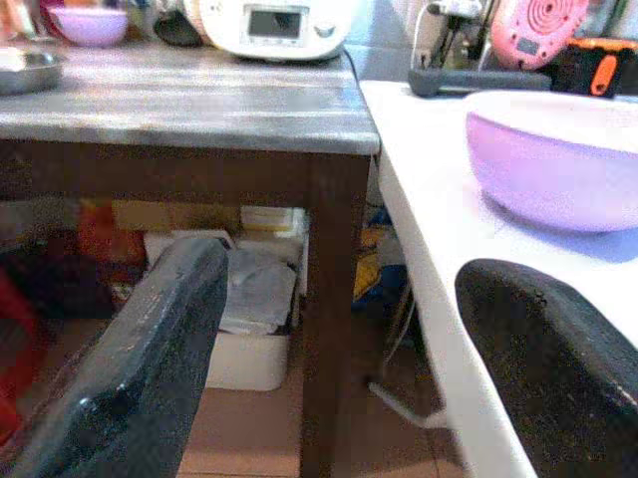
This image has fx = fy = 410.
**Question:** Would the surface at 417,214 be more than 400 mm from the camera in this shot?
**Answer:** nope

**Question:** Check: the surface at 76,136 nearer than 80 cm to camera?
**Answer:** yep

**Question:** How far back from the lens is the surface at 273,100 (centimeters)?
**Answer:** 50.3 cm

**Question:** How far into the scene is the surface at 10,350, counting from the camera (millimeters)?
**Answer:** 899 mm

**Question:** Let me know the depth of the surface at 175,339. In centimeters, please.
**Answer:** 6.7 cm

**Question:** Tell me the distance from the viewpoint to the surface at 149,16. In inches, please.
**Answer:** 35.8 in

